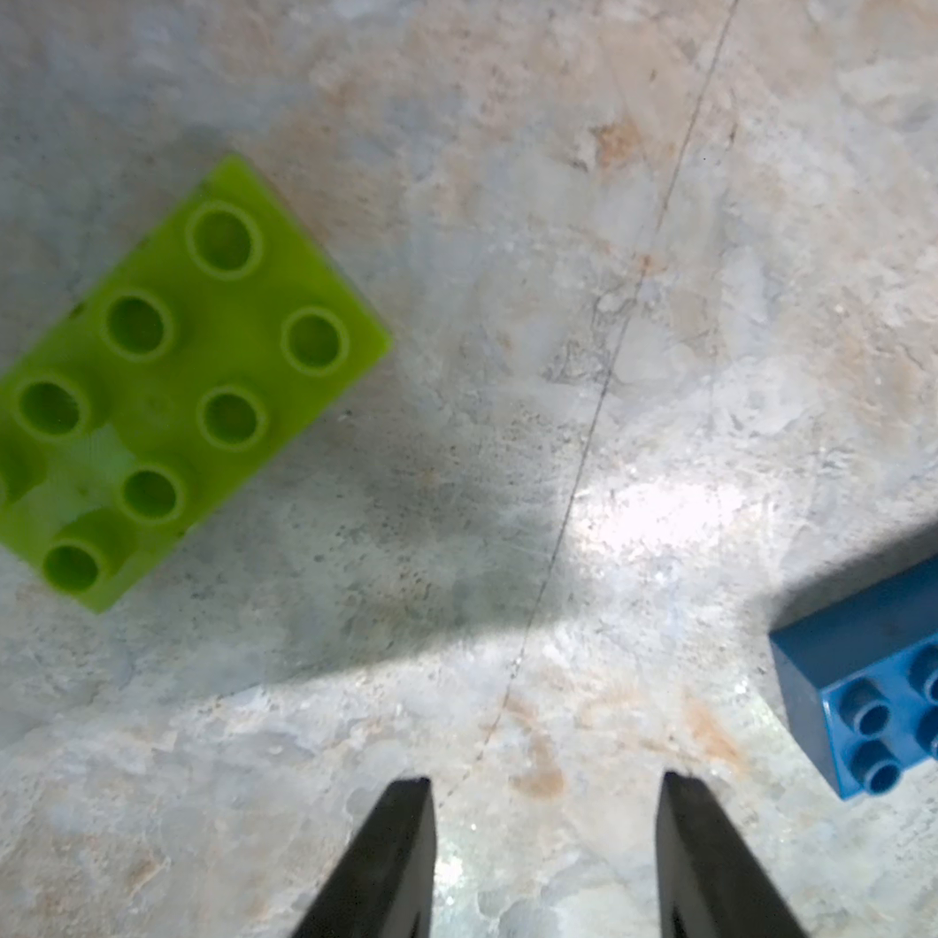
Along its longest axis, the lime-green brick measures 6 cm.
